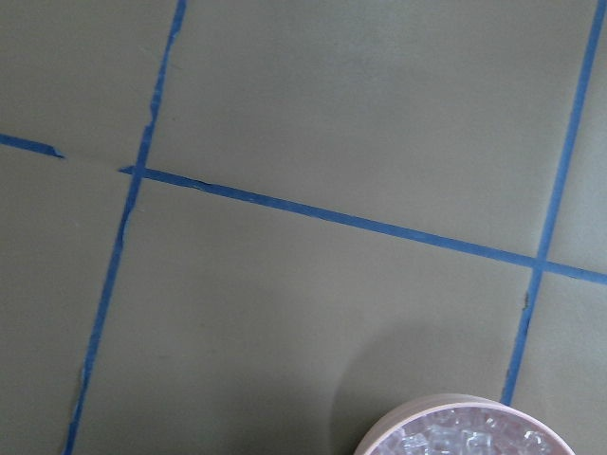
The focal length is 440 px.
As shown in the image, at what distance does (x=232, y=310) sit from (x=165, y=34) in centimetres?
27.9

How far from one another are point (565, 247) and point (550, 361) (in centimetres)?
11.3

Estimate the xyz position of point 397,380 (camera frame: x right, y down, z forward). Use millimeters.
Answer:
(91, 152, 430)

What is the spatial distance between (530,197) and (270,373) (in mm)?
308

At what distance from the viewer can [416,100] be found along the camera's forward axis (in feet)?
1.415

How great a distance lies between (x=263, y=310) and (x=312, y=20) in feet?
0.950

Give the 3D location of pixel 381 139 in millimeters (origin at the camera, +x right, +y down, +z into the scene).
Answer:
(76, -85, 431)

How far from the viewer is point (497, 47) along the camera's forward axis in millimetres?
432

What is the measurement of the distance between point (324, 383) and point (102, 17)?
0.421m

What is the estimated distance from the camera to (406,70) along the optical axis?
0.431 meters

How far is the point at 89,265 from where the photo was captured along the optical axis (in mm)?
429

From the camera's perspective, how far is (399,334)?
0.430 metres

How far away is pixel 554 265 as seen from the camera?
431mm

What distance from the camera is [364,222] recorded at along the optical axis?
0.431 meters

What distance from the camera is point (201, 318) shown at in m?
0.430

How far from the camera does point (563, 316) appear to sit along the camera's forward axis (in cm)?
43.1

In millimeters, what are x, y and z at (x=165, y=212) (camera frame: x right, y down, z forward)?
(-136, -13, 430)

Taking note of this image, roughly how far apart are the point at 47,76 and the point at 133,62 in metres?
0.085
